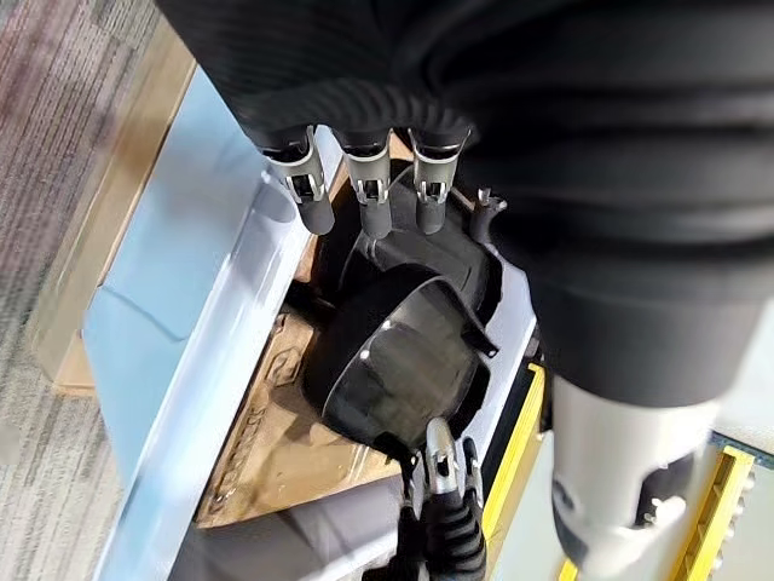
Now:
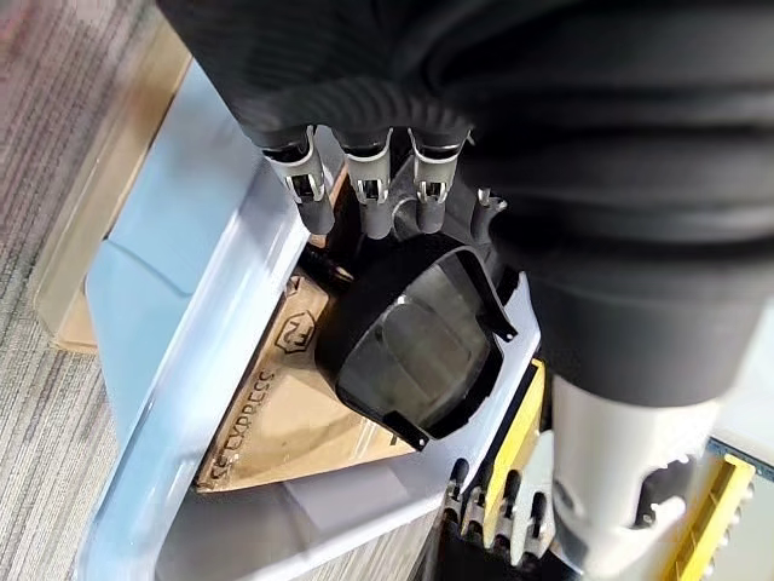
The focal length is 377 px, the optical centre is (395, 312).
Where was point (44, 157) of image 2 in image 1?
[37, 207]
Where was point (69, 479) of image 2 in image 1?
[71, 520]
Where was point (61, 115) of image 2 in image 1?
[52, 166]
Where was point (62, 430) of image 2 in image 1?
[63, 471]
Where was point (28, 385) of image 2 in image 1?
[28, 429]
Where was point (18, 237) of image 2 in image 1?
[15, 285]
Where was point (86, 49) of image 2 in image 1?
[74, 102]
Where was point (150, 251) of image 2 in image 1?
[144, 296]
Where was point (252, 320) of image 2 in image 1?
[239, 364]
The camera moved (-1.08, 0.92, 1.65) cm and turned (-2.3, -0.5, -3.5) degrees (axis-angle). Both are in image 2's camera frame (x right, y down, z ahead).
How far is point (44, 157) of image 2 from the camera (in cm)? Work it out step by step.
In image 1: (37, 207)
Lens distortion: small
Corrected for the turn = (37, 207) rotated by (2.3, 0.5, 3.5) degrees = (46, 170)
Shift in y = 170 − 157 = 13 px
Pixels from centre = 170 − 312 = -142 px
Depth = (focal length × move down − pixels from centre × move ahead) ÷ shift = (377 × 0.92 − (-142) × 1.65) ÷ 13 = (346.84 − (-234.3)) ÷ 13 = 581.14 ÷ 13 = 44.7 cm
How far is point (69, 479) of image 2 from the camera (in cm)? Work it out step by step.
In image 1: (71, 520)
Lens distortion: small
Corrected for the turn = (71, 520) rotated by (2.3, 0.5, 3.5) degrees = (72, 480)
Shift in x = 72 − 69 = 3 px, too small to triangulate
Estimated depth ≈ 59.9 cm
